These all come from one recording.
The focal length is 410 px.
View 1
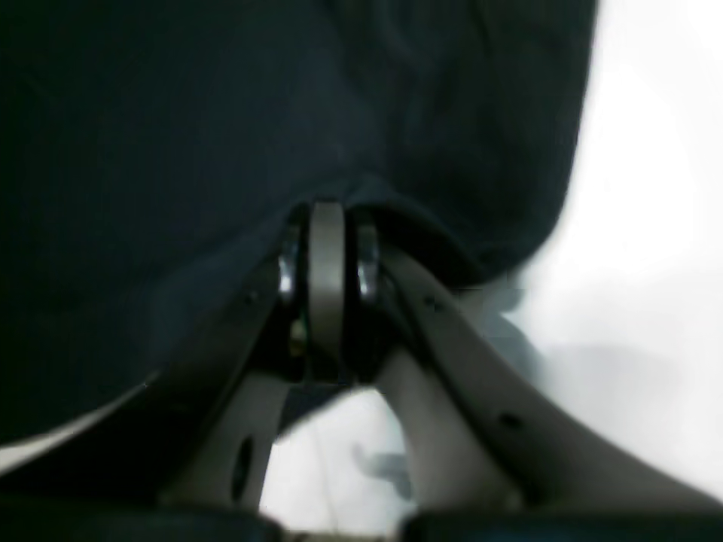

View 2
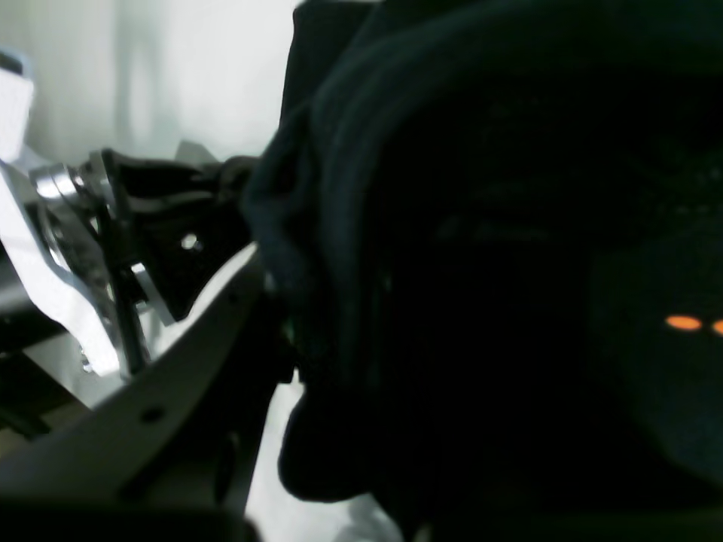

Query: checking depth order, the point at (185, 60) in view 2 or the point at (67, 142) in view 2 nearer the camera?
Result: point at (185, 60) in view 2
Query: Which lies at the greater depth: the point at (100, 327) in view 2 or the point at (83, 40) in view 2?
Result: point at (83, 40) in view 2
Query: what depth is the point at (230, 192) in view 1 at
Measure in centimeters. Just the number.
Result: 21.8
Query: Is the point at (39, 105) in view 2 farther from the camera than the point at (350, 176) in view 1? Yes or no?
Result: Yes
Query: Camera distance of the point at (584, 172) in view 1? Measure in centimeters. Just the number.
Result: 18.2
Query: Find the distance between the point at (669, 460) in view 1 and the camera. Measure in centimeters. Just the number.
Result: 18.3
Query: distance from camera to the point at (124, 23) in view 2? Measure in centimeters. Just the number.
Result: 27.6
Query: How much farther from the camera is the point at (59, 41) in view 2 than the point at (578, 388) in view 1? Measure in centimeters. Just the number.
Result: 11.7
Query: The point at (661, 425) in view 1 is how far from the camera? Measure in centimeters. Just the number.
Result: 18.3
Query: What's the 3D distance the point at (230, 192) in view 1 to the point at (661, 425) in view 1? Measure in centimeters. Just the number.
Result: 22.9
